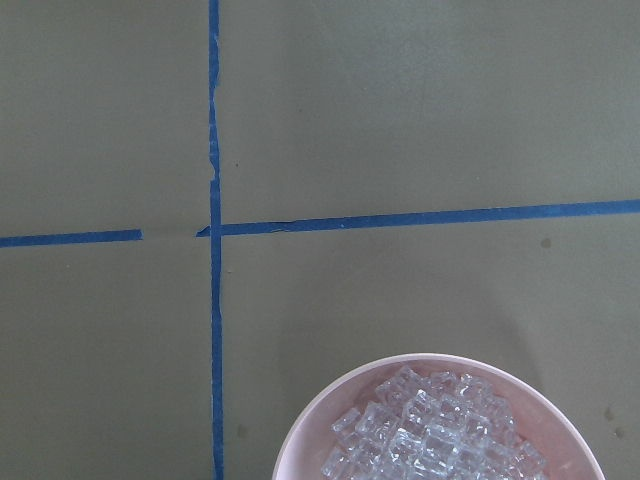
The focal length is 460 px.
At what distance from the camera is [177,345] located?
414mm

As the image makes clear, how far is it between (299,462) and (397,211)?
0.679ft

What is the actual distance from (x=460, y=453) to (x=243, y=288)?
8.43 inches

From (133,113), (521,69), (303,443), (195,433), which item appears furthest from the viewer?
(133,113)

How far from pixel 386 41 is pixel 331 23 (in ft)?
0.173

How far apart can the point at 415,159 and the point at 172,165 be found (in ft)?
0.723

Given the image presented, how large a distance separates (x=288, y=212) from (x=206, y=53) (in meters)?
0.171

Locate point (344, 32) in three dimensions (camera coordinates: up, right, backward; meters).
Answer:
(0.182, 0.021, -0.409)

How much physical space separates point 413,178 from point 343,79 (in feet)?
0.353

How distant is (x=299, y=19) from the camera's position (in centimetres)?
41.7

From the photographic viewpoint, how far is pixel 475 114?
0.384 m

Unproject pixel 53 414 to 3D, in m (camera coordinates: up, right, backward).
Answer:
(-0.165, -0.250, -0.430)

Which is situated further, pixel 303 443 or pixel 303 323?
pixel 303 323

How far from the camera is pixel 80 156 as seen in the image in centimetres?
44.6

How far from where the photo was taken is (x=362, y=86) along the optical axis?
15.85 inches

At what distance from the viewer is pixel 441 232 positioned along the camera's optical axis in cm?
38.2

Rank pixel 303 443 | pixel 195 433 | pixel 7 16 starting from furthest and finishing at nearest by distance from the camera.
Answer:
pixel 7 16 → pixel 195 433 → pixel 303 443

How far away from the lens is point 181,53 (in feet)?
1.428

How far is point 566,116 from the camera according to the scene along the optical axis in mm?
372

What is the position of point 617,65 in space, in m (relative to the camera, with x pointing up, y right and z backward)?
(0.138, 0.237, -0.368)

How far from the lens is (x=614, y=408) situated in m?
0.350

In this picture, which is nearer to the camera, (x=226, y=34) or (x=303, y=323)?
(x=303, y=323)

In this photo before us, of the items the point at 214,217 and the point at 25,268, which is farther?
the point at 25,268
